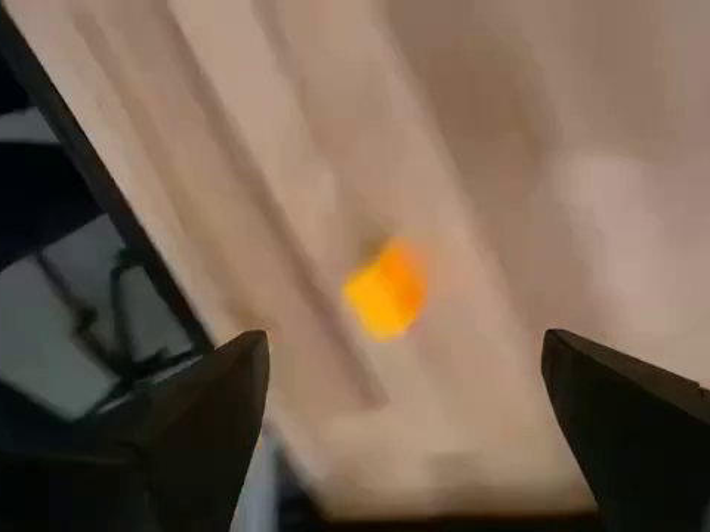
* **more distant: the point at 367,101 or the point at 200,497:** The point at 367,101
* **the point at 435,142 depth estimate:** 8.3 inches
* **the point at 280,249 observed depth:** 10.5 inches
* **further back: the point at 587,226 or the point at 339,426:** The point at 339,426
* **the point at 124,203 distance from lens:** 11.6 inches
* **distance from the point at 339,426 to the point at 200,497:** 9.5 inches
* **spatial distance the point at 124,203 to the point at 280,249:** 4.2 inches
